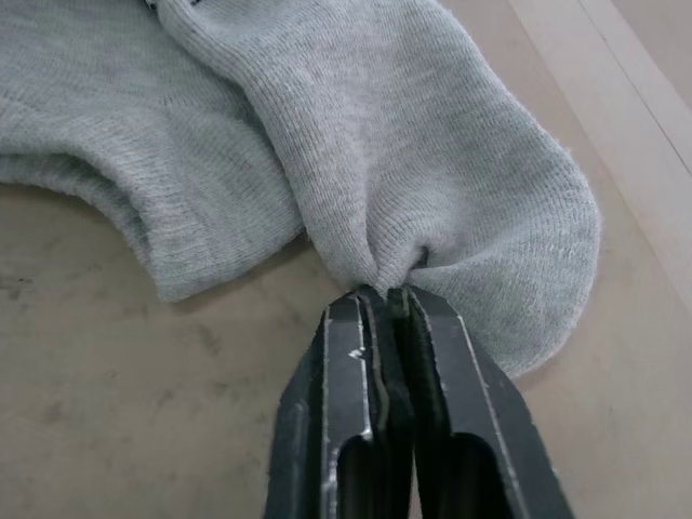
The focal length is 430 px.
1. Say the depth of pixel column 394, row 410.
2.5 in from the camera.
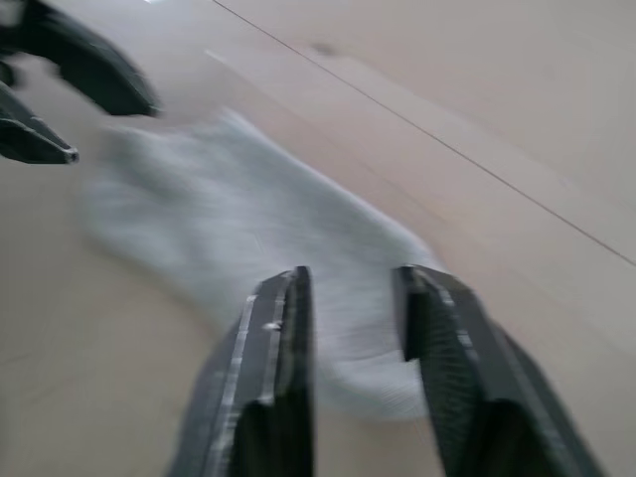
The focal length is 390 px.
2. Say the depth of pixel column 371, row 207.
6.4 in from the camera.
